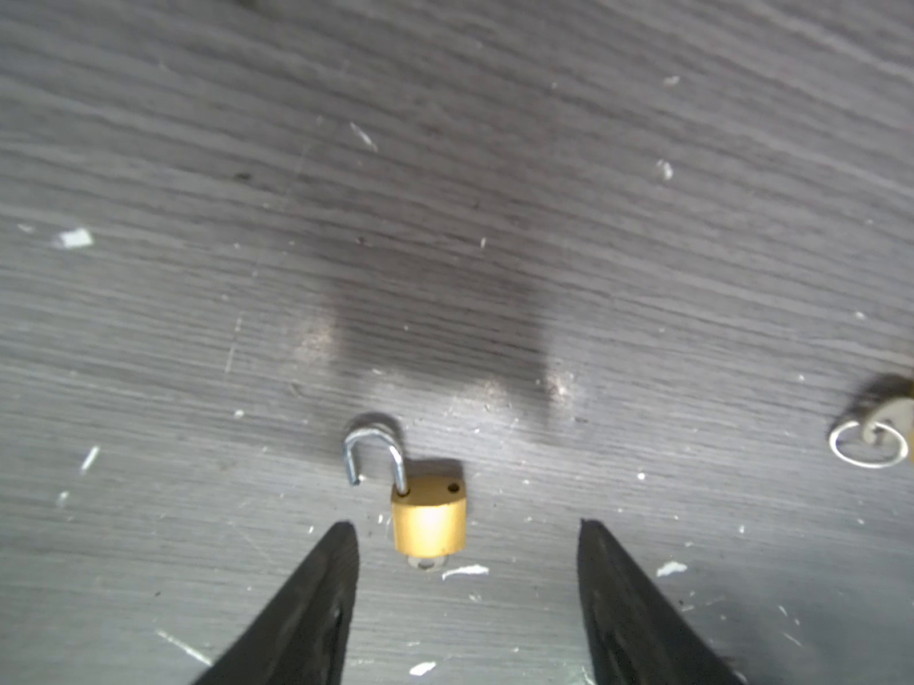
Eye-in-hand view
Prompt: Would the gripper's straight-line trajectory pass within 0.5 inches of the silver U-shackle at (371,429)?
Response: no

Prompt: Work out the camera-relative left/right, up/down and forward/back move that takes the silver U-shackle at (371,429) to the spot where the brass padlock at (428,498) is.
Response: right 0.6 inches, down 0.7 inches, forward 0.1 inches

